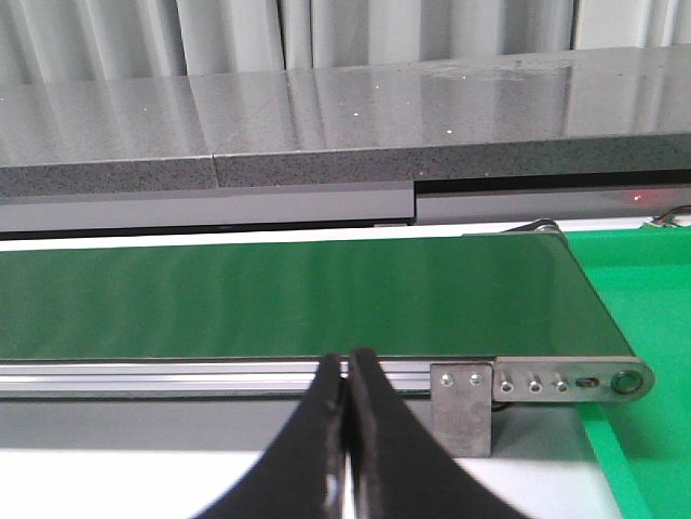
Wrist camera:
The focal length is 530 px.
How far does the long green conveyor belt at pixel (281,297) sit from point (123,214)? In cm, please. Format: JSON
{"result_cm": 36.1}
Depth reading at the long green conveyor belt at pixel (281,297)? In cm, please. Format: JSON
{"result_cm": 35.9}
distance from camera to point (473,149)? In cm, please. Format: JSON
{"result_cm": 55.2}
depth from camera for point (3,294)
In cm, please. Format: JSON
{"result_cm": 39.6}
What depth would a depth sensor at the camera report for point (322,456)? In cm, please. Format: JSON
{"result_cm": 7.5}
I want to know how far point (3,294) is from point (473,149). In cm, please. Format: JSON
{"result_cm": 43.8}
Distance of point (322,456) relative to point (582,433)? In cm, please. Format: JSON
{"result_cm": 29.8}
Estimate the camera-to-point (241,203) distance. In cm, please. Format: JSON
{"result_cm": 61.8}
